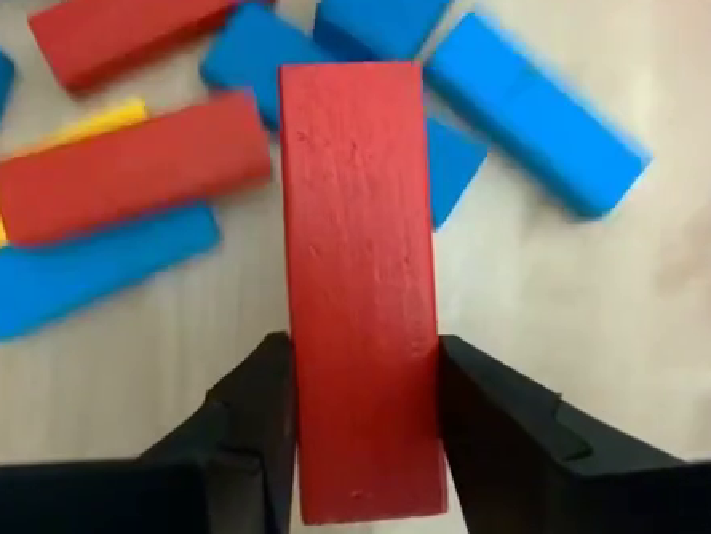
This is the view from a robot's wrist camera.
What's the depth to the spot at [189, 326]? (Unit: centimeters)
That's 16.2 centimeters.
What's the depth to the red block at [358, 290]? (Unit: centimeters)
That's 9.4 centimeters.
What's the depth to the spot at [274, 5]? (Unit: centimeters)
That's 16.8 centimeters.
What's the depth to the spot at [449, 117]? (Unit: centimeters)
That's 17.4 centimeters.
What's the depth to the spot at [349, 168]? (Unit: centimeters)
That's 9.5 centimeters.
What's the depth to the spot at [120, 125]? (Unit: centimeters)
That's 14.7 centimeters.
